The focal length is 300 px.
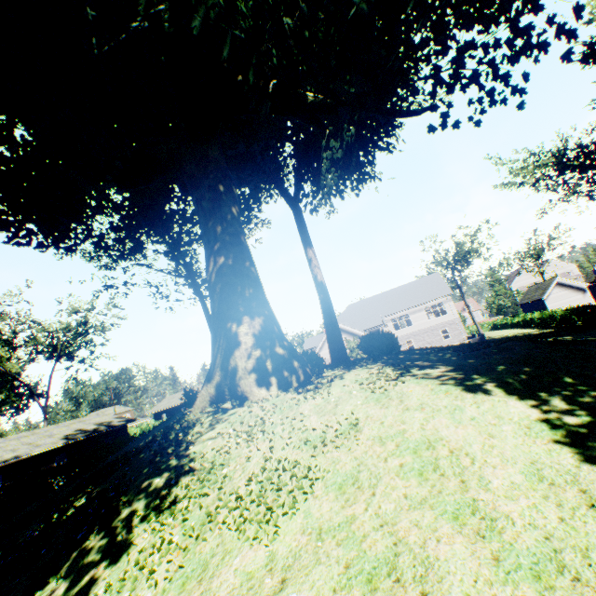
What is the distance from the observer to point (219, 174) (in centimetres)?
1117

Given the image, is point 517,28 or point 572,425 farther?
point 517,28

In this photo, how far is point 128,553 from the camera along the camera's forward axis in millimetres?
4996

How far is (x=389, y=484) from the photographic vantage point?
14.3 feet

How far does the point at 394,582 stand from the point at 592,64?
39.5 m

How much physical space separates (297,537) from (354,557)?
34.7 inches

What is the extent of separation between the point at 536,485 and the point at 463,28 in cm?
1284

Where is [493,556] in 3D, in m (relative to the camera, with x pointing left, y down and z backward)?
(-1.92, 2.54, -2.93)

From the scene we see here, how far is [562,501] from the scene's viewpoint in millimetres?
3387

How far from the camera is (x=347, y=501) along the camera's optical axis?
4.28 metres

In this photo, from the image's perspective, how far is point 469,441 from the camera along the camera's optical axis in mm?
4879

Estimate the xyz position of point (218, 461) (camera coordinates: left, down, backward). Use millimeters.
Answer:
(1689, 3466, -6320)

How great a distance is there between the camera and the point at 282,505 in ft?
14.8

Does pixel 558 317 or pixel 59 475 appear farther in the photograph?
pixel 558 317

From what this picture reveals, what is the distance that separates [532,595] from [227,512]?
402 cm

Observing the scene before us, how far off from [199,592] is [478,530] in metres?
3.32

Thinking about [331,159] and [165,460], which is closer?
[165,460]

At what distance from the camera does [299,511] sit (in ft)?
14.3

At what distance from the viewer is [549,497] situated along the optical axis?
3.48 metres

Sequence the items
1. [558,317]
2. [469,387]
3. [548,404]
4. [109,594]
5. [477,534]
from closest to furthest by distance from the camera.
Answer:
[477,534] < [109,594] < [548,404] < [469,387] < [558,317]

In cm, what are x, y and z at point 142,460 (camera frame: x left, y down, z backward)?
(469, 489, -896)

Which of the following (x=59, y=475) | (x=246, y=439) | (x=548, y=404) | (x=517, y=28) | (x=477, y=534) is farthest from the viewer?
(x=59, y=475)

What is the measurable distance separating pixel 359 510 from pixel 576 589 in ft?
7.22
